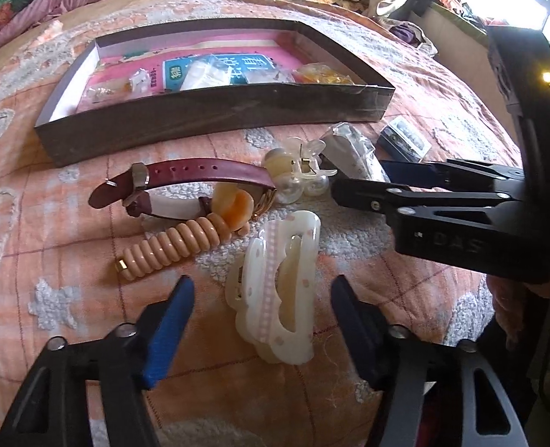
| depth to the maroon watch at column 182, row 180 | 111 mm |
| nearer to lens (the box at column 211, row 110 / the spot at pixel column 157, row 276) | The spot at pixel column 157, row 276 |
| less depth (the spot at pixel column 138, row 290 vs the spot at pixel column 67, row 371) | The spot at pixel column 67, row 371 |
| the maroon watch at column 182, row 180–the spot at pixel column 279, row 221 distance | 51 mm |
